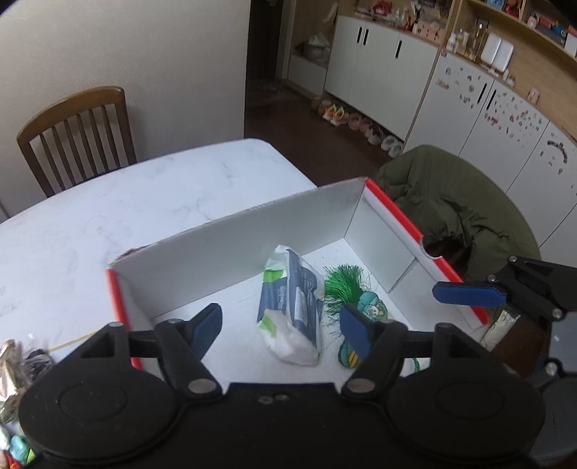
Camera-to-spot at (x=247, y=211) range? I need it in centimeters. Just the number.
22.0
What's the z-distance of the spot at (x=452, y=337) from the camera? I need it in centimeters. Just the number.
7.8
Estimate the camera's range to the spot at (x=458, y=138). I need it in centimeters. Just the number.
127.4
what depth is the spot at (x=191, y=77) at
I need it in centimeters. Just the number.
80.6
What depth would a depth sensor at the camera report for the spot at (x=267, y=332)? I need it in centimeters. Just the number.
23.6
